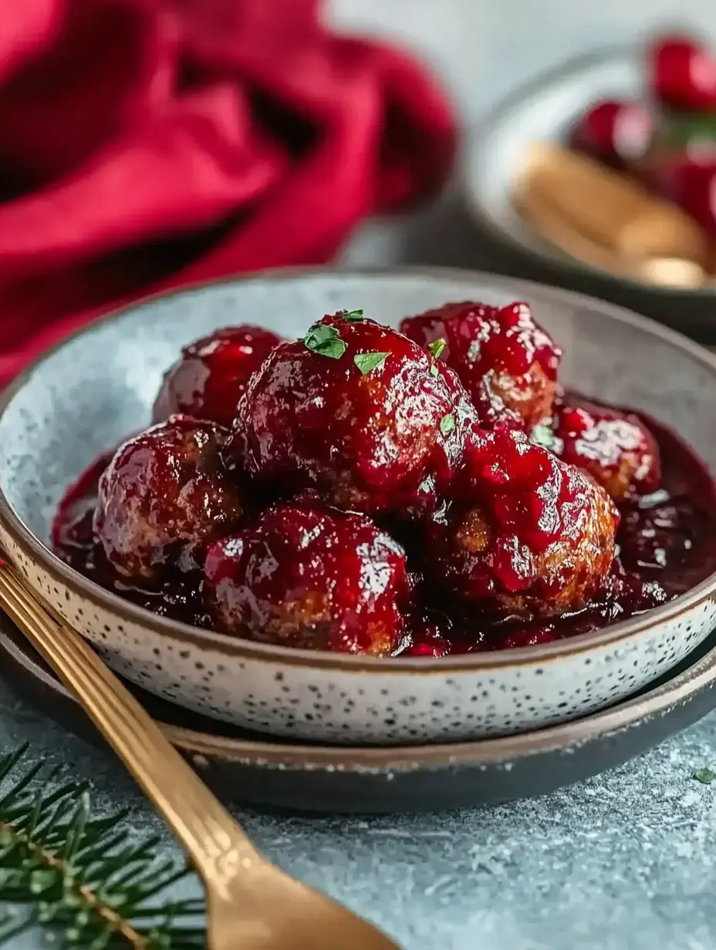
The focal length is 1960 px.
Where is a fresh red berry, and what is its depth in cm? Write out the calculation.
Pixel: (614, 132)
Edge pixels: (571, 137), (655, 127)
Size in the image = √((655 - 571)² + (137 - 127)²) = 85 px
Real size ≈ 2.5 cm
Distance from the camera = focal length · real size / size in the image = 1960 · 2.5 / 85 = 57.6 cm
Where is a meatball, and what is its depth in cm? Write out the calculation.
Pixel: (352, 417)
Edge pixels: (238, 404), (463, 430)
Size in the image = √((463 - 238)² + (430 - 404)²) = 226 px
Real size ≈ 4.1 cm
Distance from the camera = focal length · real size / size in the image = 1960 · 4.1 / 226 = 35.6 cm
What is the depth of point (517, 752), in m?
0.345
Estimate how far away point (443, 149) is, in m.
0.560
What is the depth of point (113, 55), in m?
0.516
